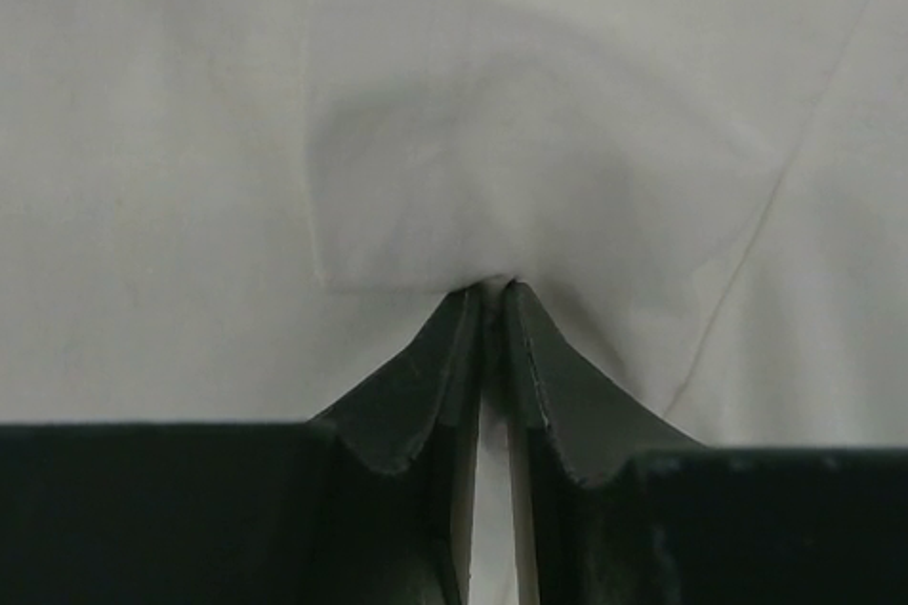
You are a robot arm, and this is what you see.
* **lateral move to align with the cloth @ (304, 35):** left: 0.035 m
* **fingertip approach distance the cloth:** 0.033 m
